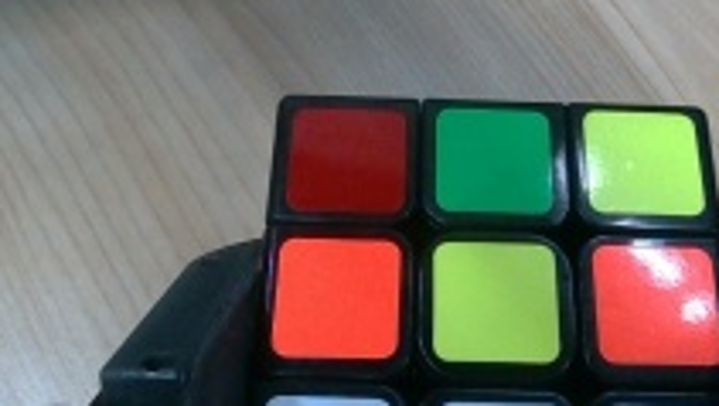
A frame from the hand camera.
Input: Tell me if the spot at pixel (468, 305) is farther away than the spot at pixel (260, 172).
Output: No
Input: Guess how far the puzzle cube near (499, 322) is from the lens. Measure in inches. Round it. Just the number.
Output: 3
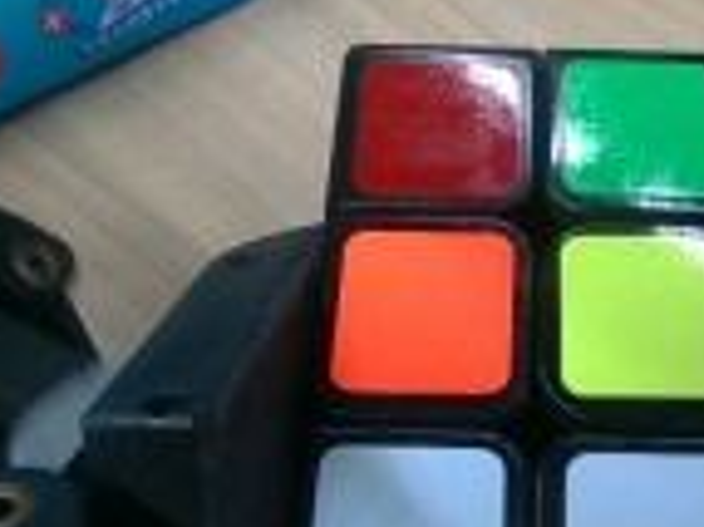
Input: Tell me if the multicoloured puzzle cube near (657, 386) is farther away than the spot at pixel (228, 209).
Output: No
Input: Guess how far the spot at pixel (32, 278) is from the lens. Measure in inches. Round it. Just the number.
Output: 6
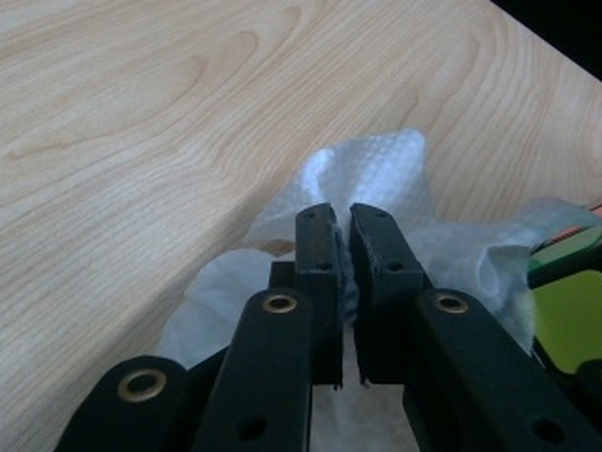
Input: Tell me if the spot at pixel (412, 275) is farther away than the white wipe near (384, 177).
Output: No
Input: Guess how far the spot at pixel (330, 223) is from the lens. Measure in inches. Round it. Just the number.
Output: 4
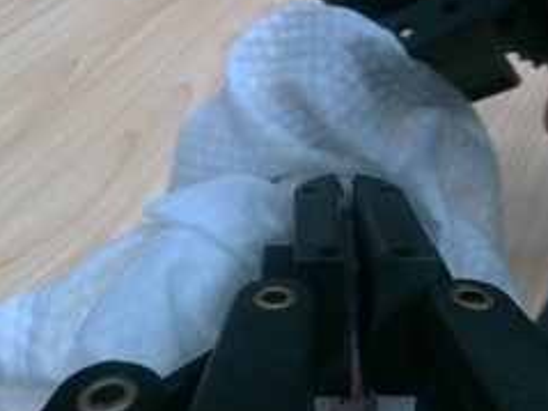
Input: Tell me if the spot at pixel (372, 322) is farther away than the spot at pixel (393, 173).
Output: No
Input: Guess how far the white wipe near (329, 134) is from the lens. Measure in inches. Round it. Just the number.
Output: 4
